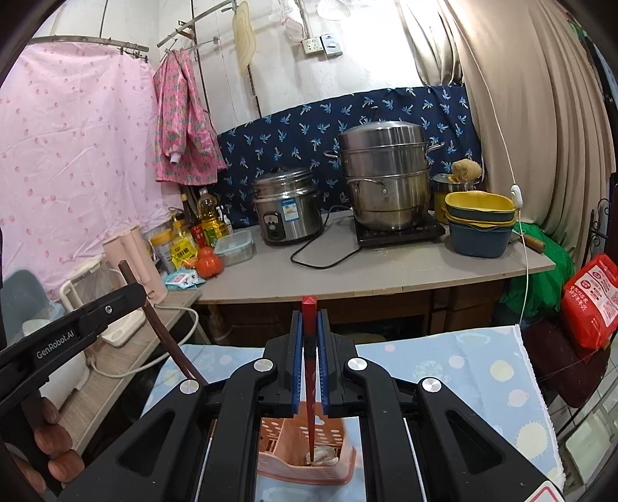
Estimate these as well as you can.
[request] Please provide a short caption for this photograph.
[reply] Gripper at work in a home kitchen
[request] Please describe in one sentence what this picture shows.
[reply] The picture shows a black gripper holding a thin dark red stick over a pink basket on a table covered with a pale blue dotted cloth, with a kitchen counter bearing metal cookware, basins and bottles in the background.
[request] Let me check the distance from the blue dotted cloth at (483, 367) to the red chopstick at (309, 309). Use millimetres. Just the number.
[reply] 381
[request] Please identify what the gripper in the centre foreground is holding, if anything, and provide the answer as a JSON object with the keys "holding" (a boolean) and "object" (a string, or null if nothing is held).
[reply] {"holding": true, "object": "thin dark red stick"}
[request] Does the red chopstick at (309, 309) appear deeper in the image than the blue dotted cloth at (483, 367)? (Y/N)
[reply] N
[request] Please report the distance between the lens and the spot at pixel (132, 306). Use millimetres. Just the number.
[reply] 132
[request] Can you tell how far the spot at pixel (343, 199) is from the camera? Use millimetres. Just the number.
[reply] 1095
